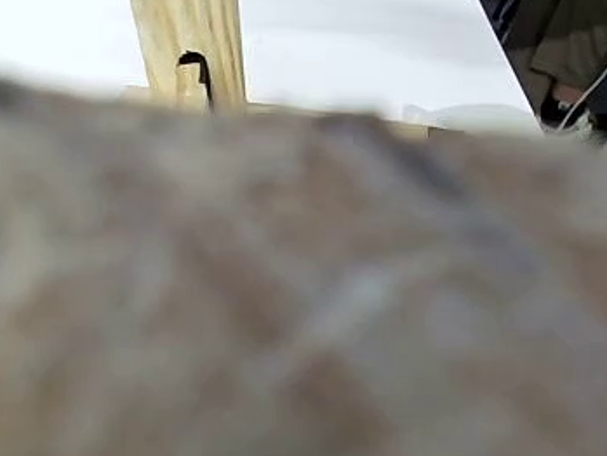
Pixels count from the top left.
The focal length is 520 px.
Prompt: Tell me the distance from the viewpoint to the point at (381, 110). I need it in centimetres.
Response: 40.5 cm

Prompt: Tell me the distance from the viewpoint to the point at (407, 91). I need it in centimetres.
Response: 42.6 cm

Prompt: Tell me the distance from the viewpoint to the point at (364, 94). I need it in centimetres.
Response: 41.3 cm

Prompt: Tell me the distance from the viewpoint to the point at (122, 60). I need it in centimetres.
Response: 37.9 cm

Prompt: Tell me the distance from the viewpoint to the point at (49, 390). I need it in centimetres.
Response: 10.4 cm

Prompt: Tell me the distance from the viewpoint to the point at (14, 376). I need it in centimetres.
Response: 10.5 cm

